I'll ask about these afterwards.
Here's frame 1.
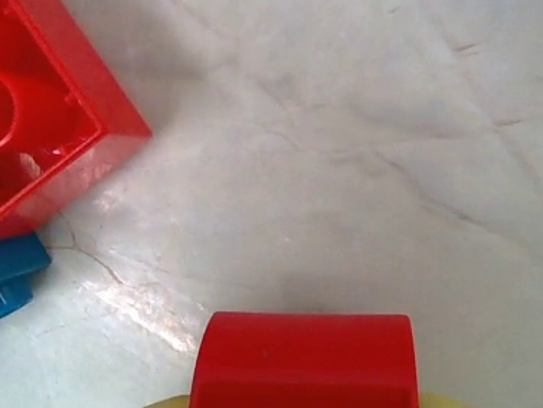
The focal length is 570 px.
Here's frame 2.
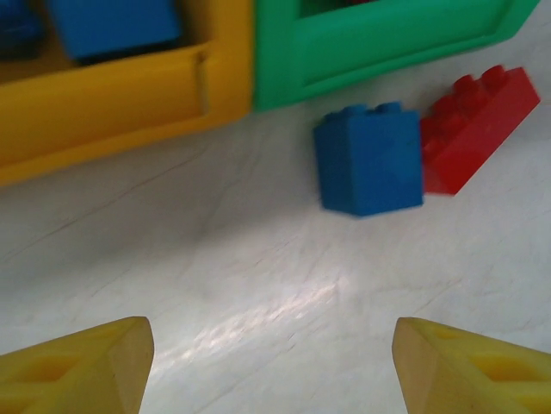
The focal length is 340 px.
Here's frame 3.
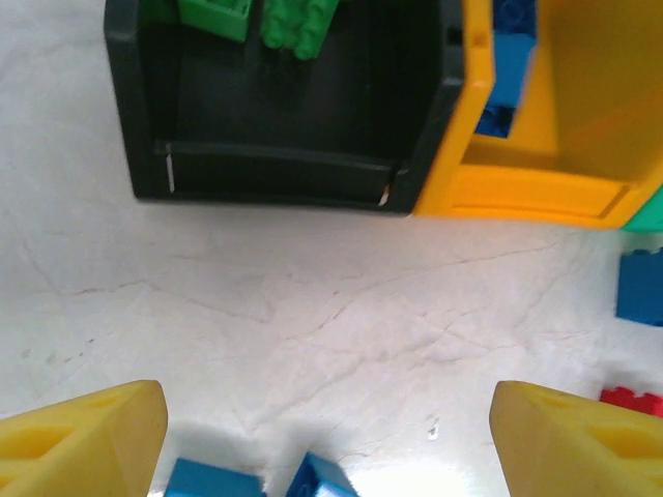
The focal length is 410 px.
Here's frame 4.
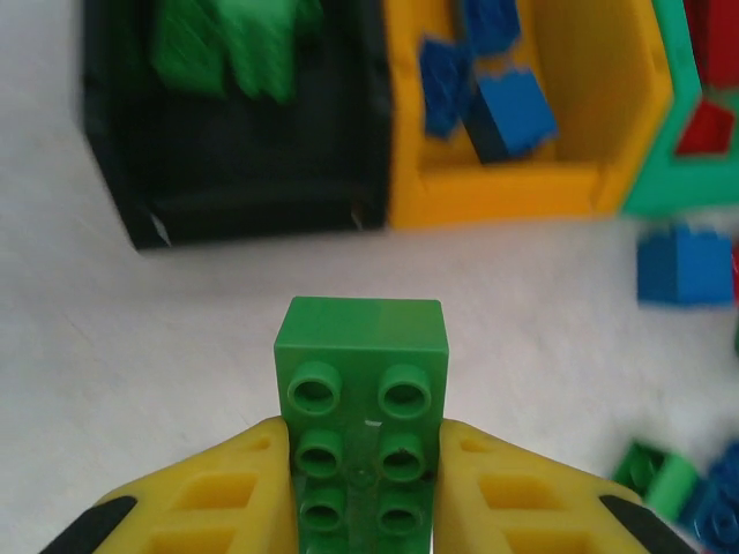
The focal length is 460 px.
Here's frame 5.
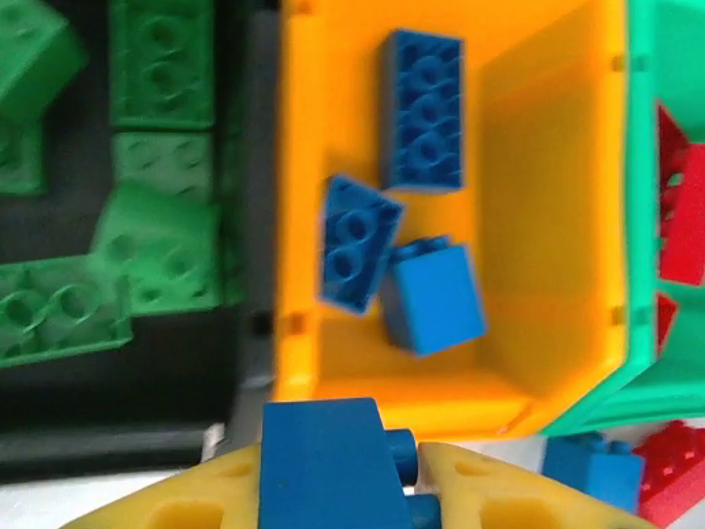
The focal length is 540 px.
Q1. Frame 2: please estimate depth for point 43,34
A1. approx. 11.4 cm

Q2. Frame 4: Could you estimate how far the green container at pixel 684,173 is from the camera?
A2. approx. 22.7 cm

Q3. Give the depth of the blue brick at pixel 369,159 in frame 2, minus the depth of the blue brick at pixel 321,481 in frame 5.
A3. 5.6 cm

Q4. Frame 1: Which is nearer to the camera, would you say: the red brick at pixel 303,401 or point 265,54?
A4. the red brick at pixel 303,401

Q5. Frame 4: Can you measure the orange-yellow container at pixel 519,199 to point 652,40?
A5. approx. 8.6 cm

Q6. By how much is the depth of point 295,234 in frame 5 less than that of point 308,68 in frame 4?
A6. 11.2 cm

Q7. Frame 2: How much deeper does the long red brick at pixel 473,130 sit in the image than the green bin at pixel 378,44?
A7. approx. 2.6 cm

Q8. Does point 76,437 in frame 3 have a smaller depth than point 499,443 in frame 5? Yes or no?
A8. yes

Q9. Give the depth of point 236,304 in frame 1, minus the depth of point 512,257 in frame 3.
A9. -12.6 cm

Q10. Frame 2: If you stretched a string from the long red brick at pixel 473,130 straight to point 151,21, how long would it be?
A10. approx. 12.9 cm

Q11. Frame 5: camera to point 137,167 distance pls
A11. approx. 18.7 cm

